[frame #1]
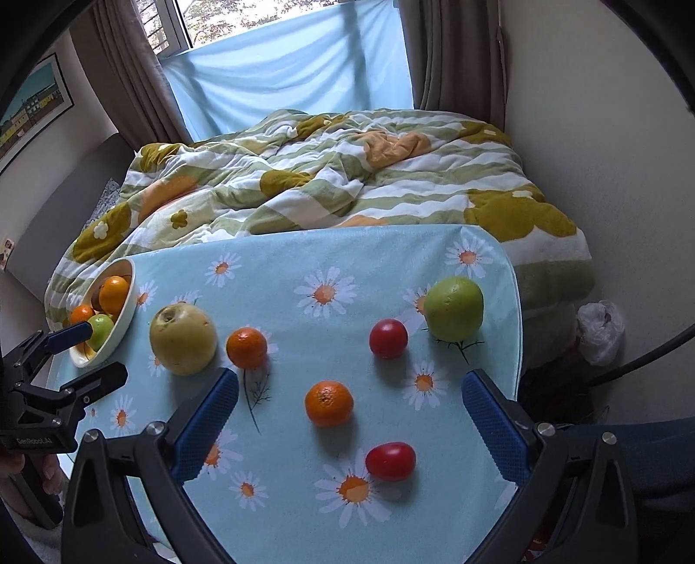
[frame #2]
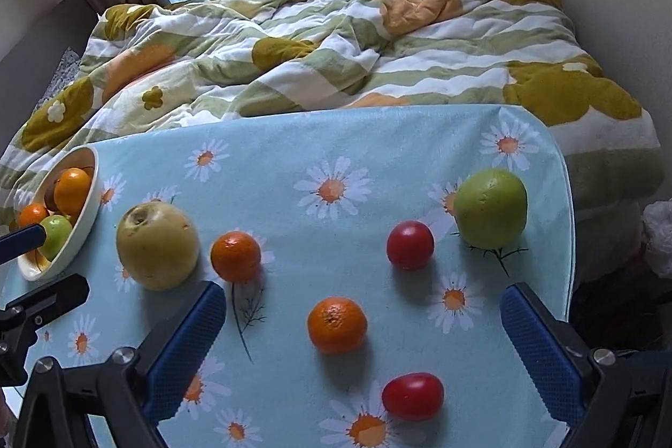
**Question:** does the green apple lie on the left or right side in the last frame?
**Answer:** right

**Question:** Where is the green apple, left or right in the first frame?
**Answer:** right

